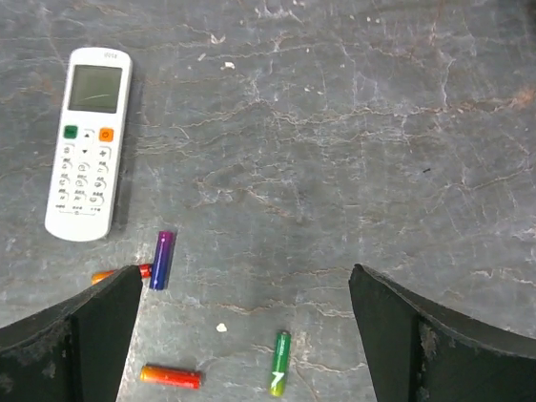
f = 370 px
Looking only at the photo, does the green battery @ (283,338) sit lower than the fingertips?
Yes.
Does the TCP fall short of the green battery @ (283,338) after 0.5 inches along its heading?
Yes
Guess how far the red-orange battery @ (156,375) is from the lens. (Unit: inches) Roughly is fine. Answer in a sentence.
By my estimate, the red-orange battery @ (156,375) is 10 inches from the camera.
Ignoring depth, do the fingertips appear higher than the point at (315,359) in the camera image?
Yes.
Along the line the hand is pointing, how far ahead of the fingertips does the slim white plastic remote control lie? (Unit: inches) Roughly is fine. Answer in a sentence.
The fingertips would draw even with the slim white plastic remote control after a forward move of 6 inches.
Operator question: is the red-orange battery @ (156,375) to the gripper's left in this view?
Yes
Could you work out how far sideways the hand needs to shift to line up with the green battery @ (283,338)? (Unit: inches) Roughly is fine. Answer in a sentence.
The side offset from the fingertips to the green battery @ (283,338) works out to 1 inch to the right.
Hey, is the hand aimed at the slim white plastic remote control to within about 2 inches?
No
